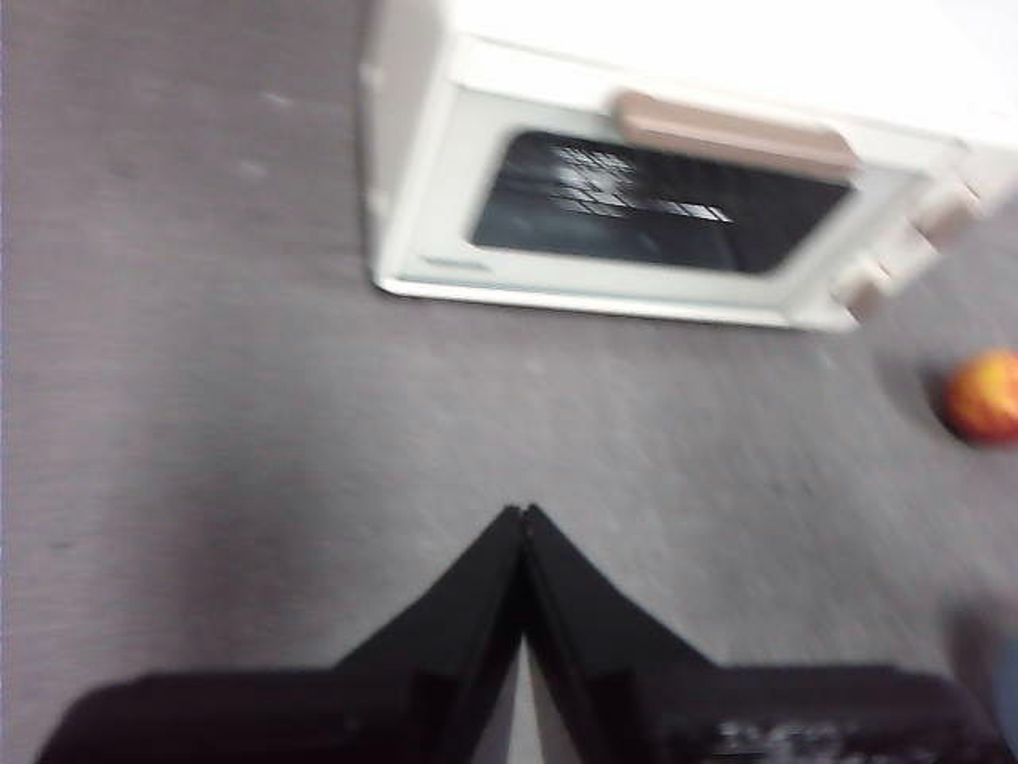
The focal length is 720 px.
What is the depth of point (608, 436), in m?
0.468
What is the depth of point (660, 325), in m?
0.542
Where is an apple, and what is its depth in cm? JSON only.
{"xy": [983, 397], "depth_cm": 55.3}
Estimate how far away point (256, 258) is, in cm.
45.6
